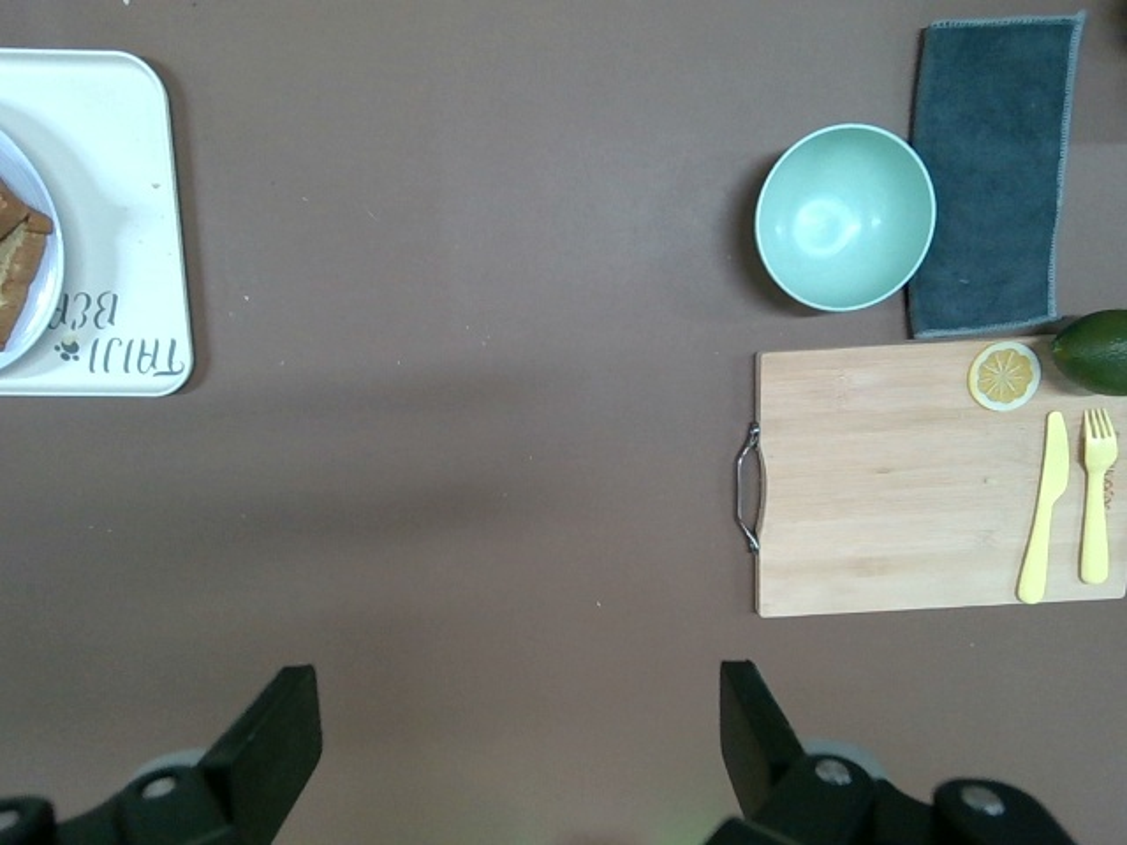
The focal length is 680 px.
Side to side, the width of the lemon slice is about six centimetres.
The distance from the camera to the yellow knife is fifty-seven centimetres.
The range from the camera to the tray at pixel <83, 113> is fifty-three centimetres.
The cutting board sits fifty-eight centimetres from the camera.
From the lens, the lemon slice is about fifty-six centimetres away.
